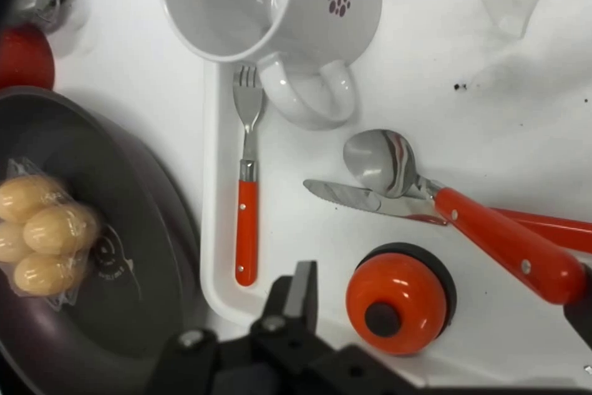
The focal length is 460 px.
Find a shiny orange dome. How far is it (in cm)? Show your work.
Position in the image: (406, 281)
Opposite edges: (358, 266), (432, 340)
Span in the image = √((432 - 358)² + (340 - 266)²) = 105 px
Physical span ≈ 6.3 cm
Distance from the camera = focal length × physical span / span in the image = 460 × 6.3 / 105 = 27.6 cm
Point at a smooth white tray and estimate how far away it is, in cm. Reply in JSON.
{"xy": [211, 188], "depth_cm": 35.1}
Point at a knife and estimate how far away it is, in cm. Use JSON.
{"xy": [568, 231], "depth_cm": 24.5}
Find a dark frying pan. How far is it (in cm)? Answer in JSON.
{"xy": [123, 344], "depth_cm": 47.2}
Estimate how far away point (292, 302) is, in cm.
12.9
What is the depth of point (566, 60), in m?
0.24
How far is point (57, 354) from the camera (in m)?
0.49
